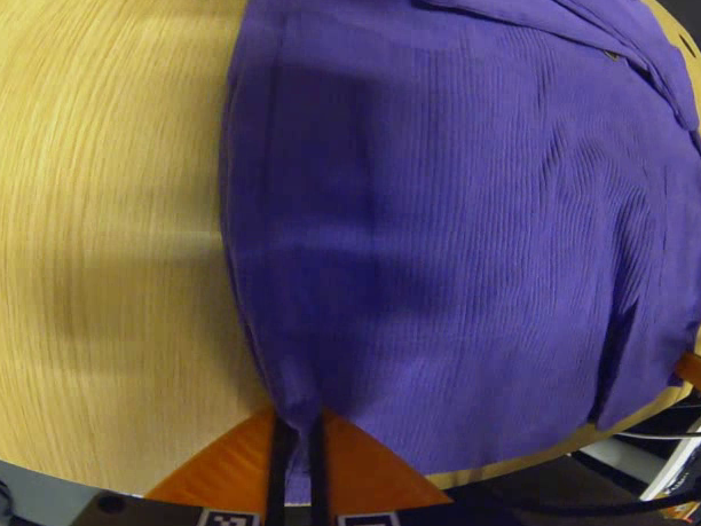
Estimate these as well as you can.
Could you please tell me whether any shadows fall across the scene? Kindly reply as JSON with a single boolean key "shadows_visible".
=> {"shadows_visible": true}
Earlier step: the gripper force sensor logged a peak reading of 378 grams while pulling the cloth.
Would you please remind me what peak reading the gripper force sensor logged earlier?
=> The gripper force sensor logged a peak reading of 378 grams.
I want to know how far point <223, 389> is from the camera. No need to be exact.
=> 129 millimetres
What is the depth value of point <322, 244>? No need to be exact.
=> 126 millimetres
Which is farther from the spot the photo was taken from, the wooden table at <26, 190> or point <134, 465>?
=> point <134, 465>
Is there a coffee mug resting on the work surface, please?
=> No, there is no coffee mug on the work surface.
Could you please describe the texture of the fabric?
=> Fine ribbed lines with some wrinkles
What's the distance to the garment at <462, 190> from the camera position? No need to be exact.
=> 135 millimetres
